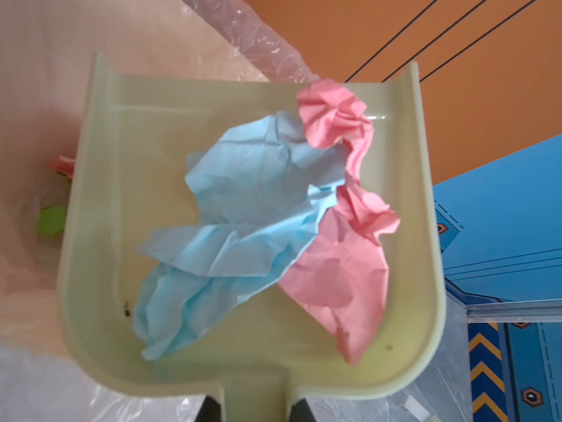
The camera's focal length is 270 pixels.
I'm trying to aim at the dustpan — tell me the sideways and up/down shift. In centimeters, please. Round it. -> left: 5 and up: 6
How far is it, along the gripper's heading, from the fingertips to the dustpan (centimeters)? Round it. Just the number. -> 5
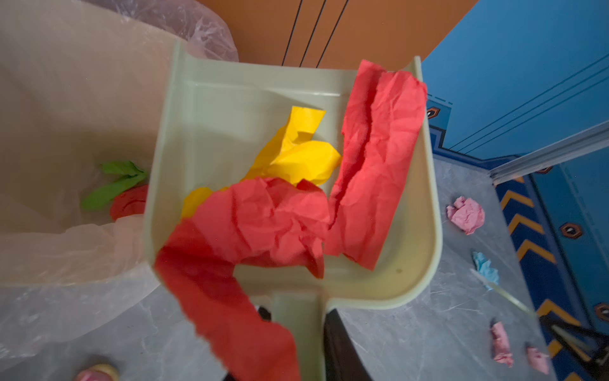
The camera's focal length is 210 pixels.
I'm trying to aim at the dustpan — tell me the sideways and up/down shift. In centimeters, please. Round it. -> left: 4 and up: 7
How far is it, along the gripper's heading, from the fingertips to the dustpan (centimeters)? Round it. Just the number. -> 7
